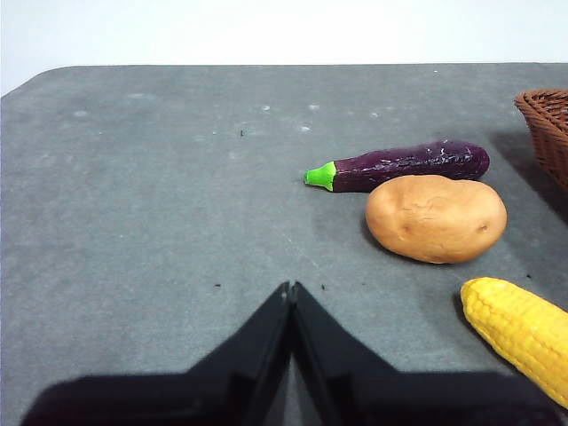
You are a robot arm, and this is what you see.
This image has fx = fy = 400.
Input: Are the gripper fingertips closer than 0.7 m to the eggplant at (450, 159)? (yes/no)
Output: Yes
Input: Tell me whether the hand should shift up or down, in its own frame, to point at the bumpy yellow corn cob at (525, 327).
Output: Down
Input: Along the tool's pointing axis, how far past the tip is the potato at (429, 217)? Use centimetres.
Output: Approximately 13.2 cm
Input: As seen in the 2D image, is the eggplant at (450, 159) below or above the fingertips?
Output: Above
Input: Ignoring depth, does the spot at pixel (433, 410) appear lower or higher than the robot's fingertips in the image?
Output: Lower
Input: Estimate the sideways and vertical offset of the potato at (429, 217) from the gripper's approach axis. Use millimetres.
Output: 91 mm to the right and 23 mm down
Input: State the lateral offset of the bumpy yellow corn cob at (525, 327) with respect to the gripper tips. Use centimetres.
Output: 12.3 cm to the right
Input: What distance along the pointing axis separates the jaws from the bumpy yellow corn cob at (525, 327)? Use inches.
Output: Approximately 2.5 in
